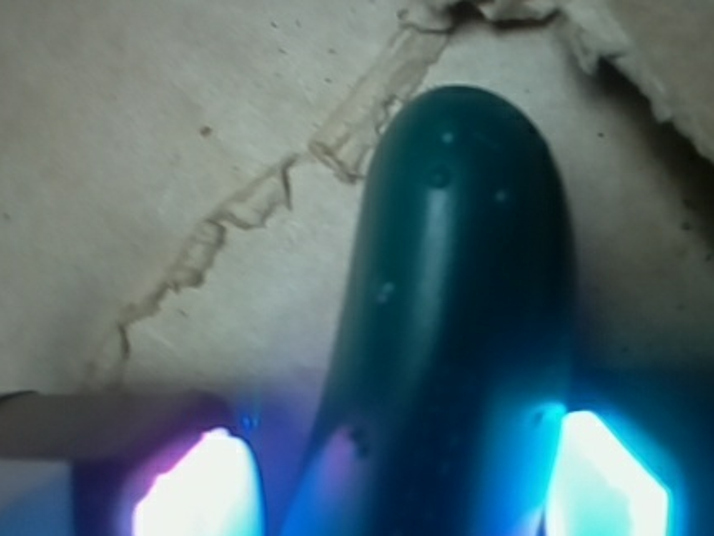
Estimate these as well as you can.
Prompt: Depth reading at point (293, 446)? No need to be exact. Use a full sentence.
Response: Point (293, 446) lies at roughly 3 inches from the camera.

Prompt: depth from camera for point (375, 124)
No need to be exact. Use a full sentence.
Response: Looking through the camera, point (375, 124) is about 3 inches away.

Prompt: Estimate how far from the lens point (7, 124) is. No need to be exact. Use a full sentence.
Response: The camera is separated from point (7, 124) by 3 inches.

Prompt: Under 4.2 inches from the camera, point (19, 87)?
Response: yep

